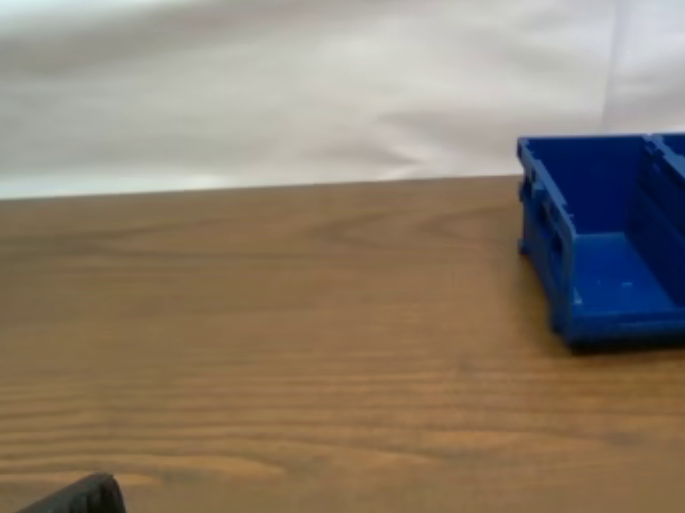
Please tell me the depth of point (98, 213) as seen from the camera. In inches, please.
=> Roughly 24.1 inches.
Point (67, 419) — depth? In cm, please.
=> Roughly 37.7 centimeters.
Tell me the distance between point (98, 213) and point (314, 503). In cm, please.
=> Roughly 39.7 centimeters.
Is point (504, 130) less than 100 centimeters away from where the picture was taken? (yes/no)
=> Yes.
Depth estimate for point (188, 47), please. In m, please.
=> Roughly 0.578 meters.
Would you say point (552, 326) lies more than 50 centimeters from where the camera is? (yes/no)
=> No.
